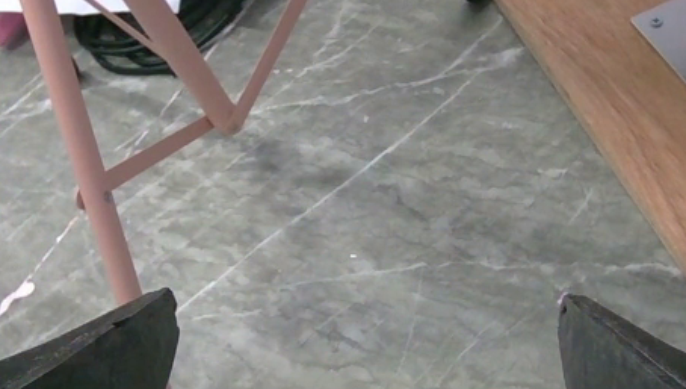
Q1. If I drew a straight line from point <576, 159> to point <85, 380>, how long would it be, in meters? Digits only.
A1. 0.353

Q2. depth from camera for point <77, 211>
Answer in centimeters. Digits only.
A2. 49.8

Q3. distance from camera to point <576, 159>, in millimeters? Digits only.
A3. 402

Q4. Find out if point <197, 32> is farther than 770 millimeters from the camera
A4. Nope

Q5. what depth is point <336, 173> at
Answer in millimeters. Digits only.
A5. 449

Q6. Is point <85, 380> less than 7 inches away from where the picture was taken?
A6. Yep

